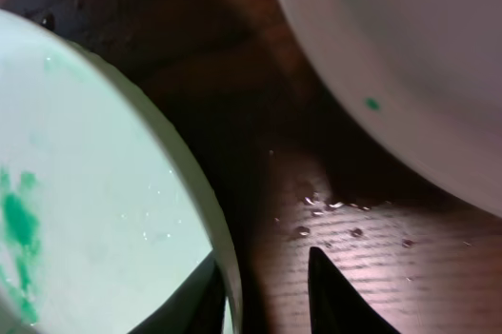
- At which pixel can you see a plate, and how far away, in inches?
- (55, 182), 5.1 inches
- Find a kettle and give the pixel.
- I don't see any kettle in this image.
